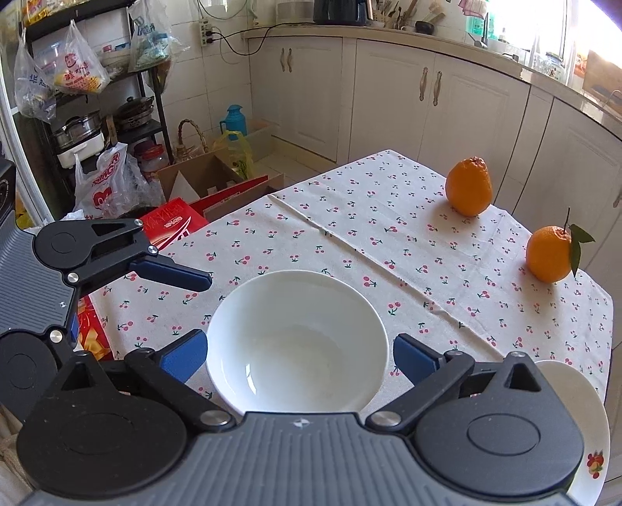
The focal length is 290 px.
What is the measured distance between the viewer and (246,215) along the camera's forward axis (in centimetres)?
39.5

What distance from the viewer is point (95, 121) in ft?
3.023

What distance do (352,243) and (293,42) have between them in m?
1.409

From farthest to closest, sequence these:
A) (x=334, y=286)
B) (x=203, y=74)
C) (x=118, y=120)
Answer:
(x=203, y=74) > (x=118, y=120) > (x=334, y=286)

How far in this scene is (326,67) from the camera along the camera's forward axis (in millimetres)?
1154

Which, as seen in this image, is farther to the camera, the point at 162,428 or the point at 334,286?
the point at 334,286

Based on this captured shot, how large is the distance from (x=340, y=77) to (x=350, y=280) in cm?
121.5

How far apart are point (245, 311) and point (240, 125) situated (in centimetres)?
163.2

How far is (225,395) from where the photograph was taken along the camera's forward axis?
5.37 inches

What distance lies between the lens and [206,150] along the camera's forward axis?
1271 millimetres

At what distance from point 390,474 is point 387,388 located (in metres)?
0.214

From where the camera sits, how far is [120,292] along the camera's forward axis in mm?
296

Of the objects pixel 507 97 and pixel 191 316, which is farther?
pixel 507 97

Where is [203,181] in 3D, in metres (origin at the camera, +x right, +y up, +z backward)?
(-0.386, 0.340, -1.074)

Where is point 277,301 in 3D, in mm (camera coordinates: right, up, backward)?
(-16, -24, -201)

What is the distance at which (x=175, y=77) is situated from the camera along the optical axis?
128.8cm

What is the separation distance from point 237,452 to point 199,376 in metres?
0.218

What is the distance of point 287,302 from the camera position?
0.203 metres

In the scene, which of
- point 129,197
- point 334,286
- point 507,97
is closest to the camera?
point 334,286

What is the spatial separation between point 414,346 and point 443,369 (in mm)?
38

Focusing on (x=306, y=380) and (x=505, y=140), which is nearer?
(x=306, y=380)

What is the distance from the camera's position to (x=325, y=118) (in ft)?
4.433

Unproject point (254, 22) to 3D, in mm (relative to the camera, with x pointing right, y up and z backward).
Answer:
(-280, 1465, -1264)
